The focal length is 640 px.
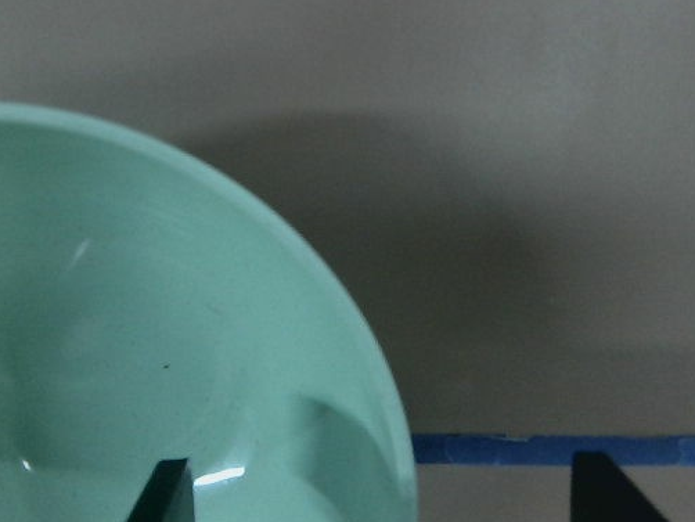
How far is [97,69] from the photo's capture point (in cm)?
16.9

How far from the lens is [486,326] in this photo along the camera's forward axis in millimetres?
185

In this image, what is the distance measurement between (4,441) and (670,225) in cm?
19.5

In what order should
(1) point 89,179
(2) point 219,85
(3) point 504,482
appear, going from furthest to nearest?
(3) point 504,482
(2) point 219,85
(1) point 89,179

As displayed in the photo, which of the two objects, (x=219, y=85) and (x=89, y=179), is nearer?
(x=89, y=179)

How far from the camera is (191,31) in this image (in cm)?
16.7

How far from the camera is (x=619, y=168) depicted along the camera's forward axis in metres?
0.177

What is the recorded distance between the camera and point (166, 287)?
0.566ft

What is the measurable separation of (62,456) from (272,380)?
6.5 centimetres

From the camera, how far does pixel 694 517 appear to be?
19.6 centimetres

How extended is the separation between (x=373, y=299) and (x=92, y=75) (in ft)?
0.322

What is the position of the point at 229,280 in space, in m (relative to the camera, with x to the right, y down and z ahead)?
(-0.031, 0.005, 0.170)

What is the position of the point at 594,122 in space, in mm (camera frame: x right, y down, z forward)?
(67, -37, 174)

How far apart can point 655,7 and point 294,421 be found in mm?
144

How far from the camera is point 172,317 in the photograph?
0.574 ft

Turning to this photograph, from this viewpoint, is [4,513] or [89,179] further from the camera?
[4,513]

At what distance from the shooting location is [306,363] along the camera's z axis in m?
0.166

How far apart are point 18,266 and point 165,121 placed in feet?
0.178

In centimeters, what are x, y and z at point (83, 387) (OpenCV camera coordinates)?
(-7.3, 3.5, 17.7)

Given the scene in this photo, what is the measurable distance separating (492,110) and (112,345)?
0.399 feet

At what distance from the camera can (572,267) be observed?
182 millimetres

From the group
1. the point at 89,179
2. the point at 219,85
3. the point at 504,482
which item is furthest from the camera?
the point at 504,482
